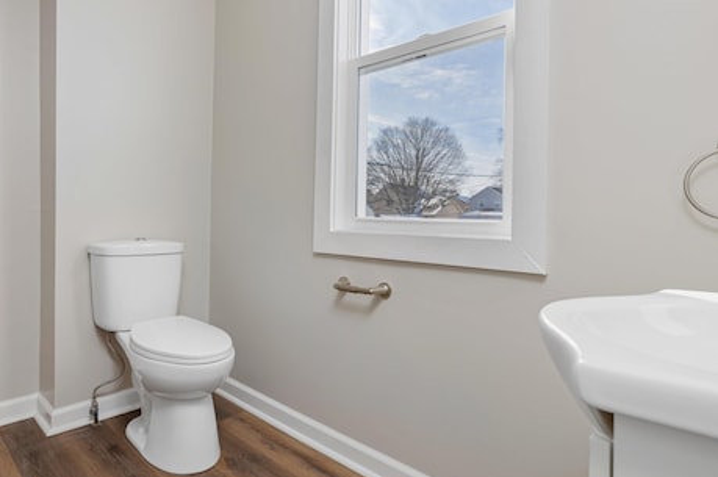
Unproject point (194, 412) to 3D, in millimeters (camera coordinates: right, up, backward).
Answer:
(-603, -628, -1715)

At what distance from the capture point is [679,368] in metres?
0.44

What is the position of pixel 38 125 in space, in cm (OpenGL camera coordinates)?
(-142, 50, -193)

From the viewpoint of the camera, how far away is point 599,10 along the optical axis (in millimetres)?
1203

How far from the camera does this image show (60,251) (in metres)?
1.86

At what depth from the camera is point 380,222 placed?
178 cm

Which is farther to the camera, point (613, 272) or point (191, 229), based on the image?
point (191, 229)

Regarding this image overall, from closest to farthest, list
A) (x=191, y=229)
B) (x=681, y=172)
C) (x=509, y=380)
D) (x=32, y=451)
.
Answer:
(x=681, y=172) → (x=509, y=380) → (x=32, y=451) → (x=191, y=229)

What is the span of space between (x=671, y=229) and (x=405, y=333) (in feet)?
2.65

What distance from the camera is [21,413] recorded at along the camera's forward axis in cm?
197

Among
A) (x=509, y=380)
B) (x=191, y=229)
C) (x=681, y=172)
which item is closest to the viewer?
(x=681, y=172)

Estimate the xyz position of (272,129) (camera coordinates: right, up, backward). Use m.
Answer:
(-0.39, 0.49, -2.06)

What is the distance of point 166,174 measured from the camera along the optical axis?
2.21 meters

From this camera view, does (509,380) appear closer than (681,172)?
No

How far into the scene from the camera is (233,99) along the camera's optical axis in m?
2.24

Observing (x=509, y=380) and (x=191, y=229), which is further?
(x=191, y=229)

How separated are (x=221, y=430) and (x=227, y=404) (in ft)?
0.83

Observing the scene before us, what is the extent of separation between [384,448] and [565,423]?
0.66 metres

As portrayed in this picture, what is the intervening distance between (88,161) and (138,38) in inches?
24.7

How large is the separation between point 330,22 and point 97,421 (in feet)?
6.34

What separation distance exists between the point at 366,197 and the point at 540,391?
0.88 m

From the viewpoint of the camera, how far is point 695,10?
3.55 feet

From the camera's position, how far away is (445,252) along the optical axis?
1.51 m
